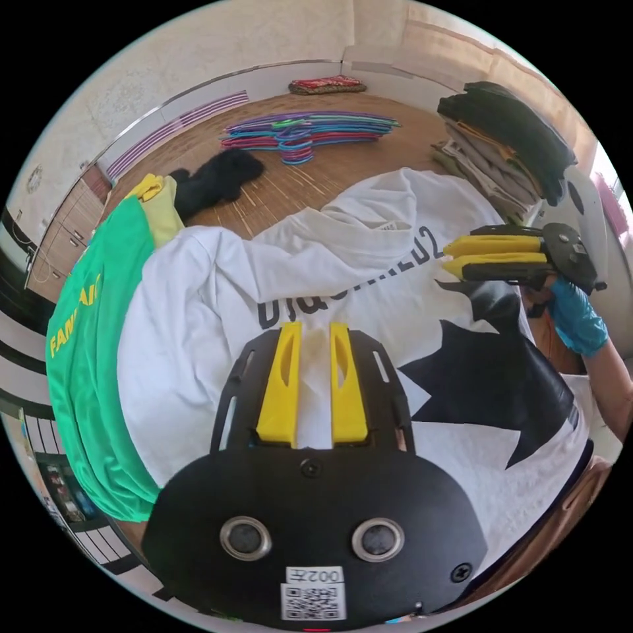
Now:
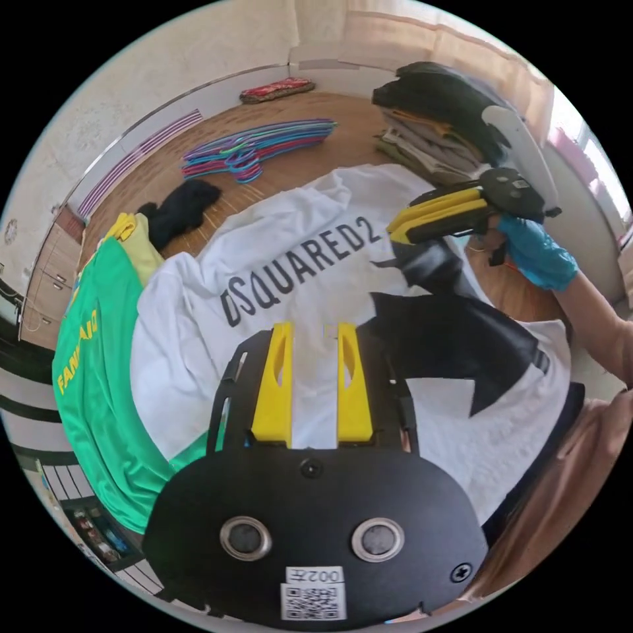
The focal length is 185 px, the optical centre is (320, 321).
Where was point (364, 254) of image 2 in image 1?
[429, 269]
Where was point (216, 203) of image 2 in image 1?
[257, 180]
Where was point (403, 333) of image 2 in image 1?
[464, 372]
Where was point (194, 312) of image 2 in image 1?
[218, 302]
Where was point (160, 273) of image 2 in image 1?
[177, 245]
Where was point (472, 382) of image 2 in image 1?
[519, 433]
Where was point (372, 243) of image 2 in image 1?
[436, 259]
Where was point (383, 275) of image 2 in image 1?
[449, 299]
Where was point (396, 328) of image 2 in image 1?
[458, 365]
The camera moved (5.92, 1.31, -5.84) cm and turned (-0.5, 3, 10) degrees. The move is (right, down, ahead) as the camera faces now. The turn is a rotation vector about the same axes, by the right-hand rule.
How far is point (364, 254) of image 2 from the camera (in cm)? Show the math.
Match in image 1: (429, 269)
Lens distortion: too large to triangulate
Depth ≈ 32.2 cm
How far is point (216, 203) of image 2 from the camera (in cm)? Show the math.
Match in image 1: (257, 180)
Lens distortion: too large to triangulate
Depth ≈ 41.1 cm
